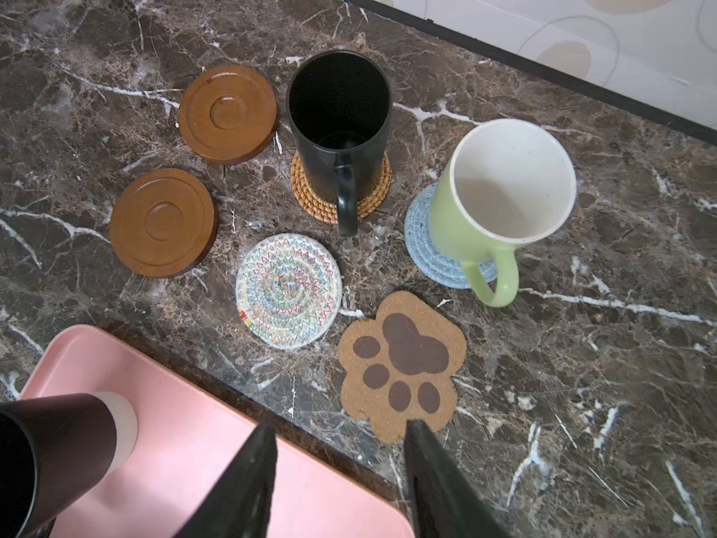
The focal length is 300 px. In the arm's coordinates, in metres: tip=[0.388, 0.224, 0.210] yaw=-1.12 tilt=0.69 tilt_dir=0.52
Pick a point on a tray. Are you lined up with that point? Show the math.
Tray: at (193, 434)
Where the gripper would land, going straight down: (348, 373)
Offset right in the image ~ -0.145 m
Offset up in the image ~ -0.051 m
Image right, in the arm's axes = (cos(yaw), sin(yaw)) = (cos(-1.12), sin(-1.12)) = (0.436, -0.900)
Image up, in the arm's axes = (-sin(yaw), cos(yaw)) = (0.900, 0.436)
Move = offset right * image right + offset up * image up = -0.145 * (0.436, -0.900) + (-0.051) * (0.900, 0.436) = (-0.109, 0.108) m
Goal = tip + move = (0.388, 0.224) + (-0.109, 0.108) = (0.279, 0.332) m
Distance to move = sqrt((-0.109)**2 + 0.108**2) = 0.153 m
Lined up (within 0.02 m)? 0.153 >= 0.02, so no
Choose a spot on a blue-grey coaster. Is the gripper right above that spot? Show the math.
Blue-grey coaster: at (441, 270)
Where the gripper would land, going straight down: (348, 373)
Offset right in the image ~ 0.091 m
Offset up in the image ~ 0.091 m
Image right, in the arm's axes = (cos(yaw), sin(yaw)) = (cos(-1.12), sin(-1.12)) = (0.436, -0.900)
Image up, in the arm's axes = (-sin(yaw), cos(yaw)) = (0.900, 0.436)
Move = offset right * image right + offset up * image up = 0.091 * (0.436, -0.900) + 0.091 * (0.900, 0.436) = (0.122, -0.042) m
Goal = tip + move = (0.388, 0.224) + (0.122, -0.042) = (0.510, 0.182) m
Distance to move = sqrt(0.122**2 + (-0.042)**2) = 0.129 m
Lined up (within 0.02 m)? 0.129 >= 0.02, so no
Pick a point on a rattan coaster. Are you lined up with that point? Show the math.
Rattan coaster: at (321, 210)
Where the gripper would land, going straight down: (348, 373)
Offset right in the image ~ -0.027 m
Offset up in the image ~ 0.151 m
Image right, in the arm's axes = (cos(yaw), sin(yaw)) = (cos(-1.12), sin(-1.12)) = (0.436, -0.900)
Image up, in the arm's axes = (-sin(yaw), cos(yaw)) = (0.900, 0.436)
Move = offset right * image right + offset up * image up = -0.027 * (0.436, -0.900) + 0.151 * (0.900, 0.436) = (0.124, 0.090) m
Goal = tip + move = (0.388, 0.224) + (0.124, 0.090) = (0.512, 0.314) m
Distance to move = sqrt(0.124**2 + 0.090**2) = 0.153 m
Lined up (within 0.02 m)? 0.153 >= 0.02, so no
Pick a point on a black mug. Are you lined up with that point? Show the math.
Black mug: at (339, 92)
Where the gripper would land, going straight down: (348, 373)
Offset right in the image ~ -0.005 m
Offset up in the image ~ 0.224 m
Image right, in the arm's axes = (cos(yaw), sin(yaw)) = (cos(-1.12), sin(-1.12)) = (0.436, -0.900)
Image up, in the arm's axes = (-sin(yaw), cos(yaw)) = (0.900, 0.436)
Move = offset right * image right + offset up * image up = -0.005 * (0.436, -0.900) + 0.224 * (0.900, 0.436) = (0.199, 0.102) m
Goal = tip + move = (0.388, 0.224) + (0.199, 0.102) = (0.587, 0.326) m
Distance to move = sqrt(0.199**2 + 0.102**2) = 0.224 m
Lined up (within 0.02 m)? 0.224 >= 0.02, so no
